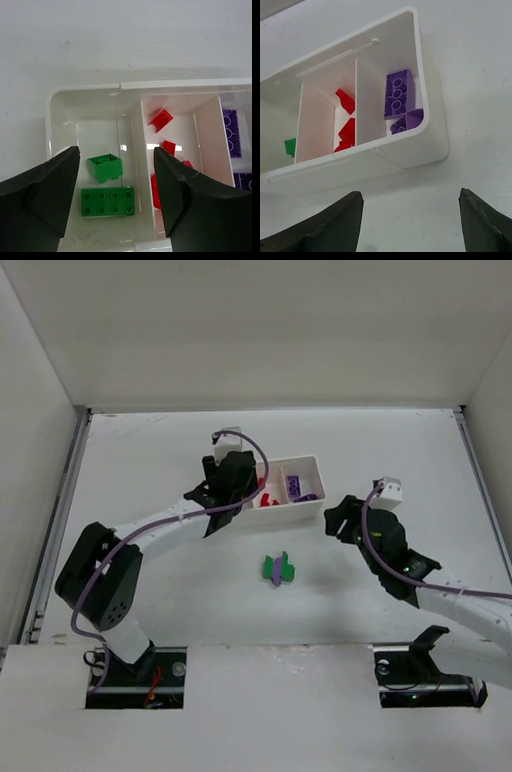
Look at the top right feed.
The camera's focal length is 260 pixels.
can u tell if the tray near 372,163 is left or right of gripper
Answer in JSON.
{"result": "left"}
If the hand keeps moving straight where it points, how far until the fingertips are level with the tray near 372,163 (cm)? Answer in JSON.
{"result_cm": 9.1}
